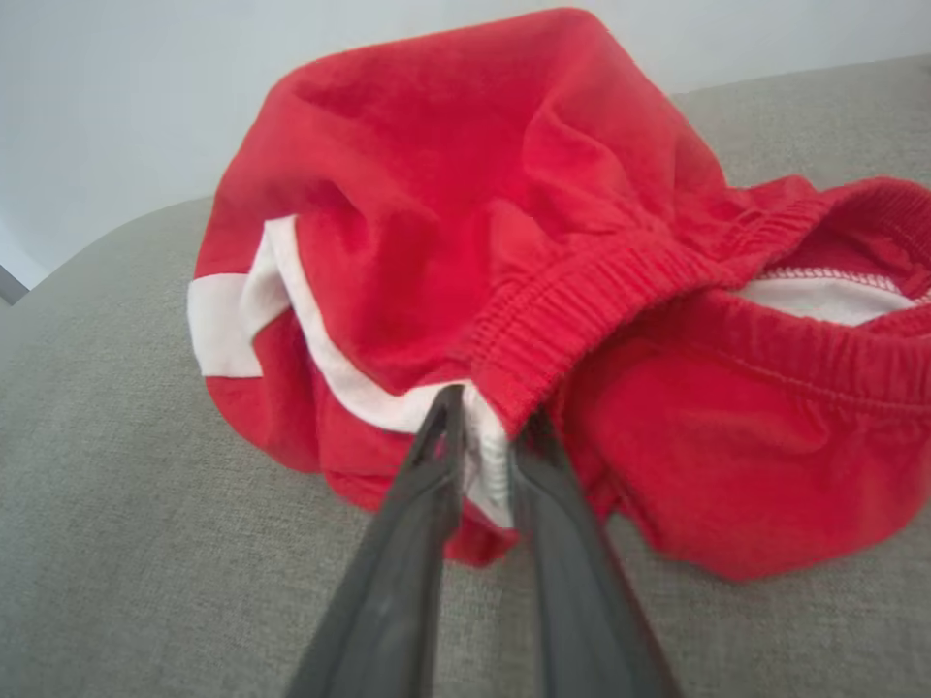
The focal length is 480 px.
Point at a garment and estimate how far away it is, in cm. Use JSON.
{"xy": [619, 252], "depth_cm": 9.8}
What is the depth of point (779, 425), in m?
0.102
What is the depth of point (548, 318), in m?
0.093
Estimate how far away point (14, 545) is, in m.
0.186
